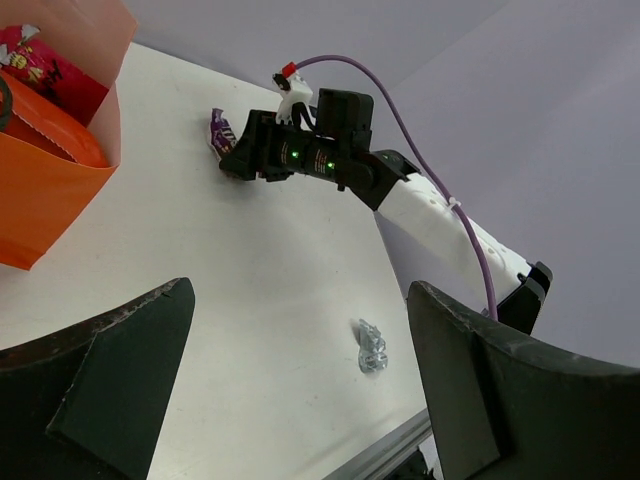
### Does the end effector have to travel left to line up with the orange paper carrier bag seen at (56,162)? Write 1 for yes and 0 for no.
1

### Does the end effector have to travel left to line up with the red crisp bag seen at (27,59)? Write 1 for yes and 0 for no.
1

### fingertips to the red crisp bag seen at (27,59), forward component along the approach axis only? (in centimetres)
19.9

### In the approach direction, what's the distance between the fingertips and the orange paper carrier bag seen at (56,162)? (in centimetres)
8.4

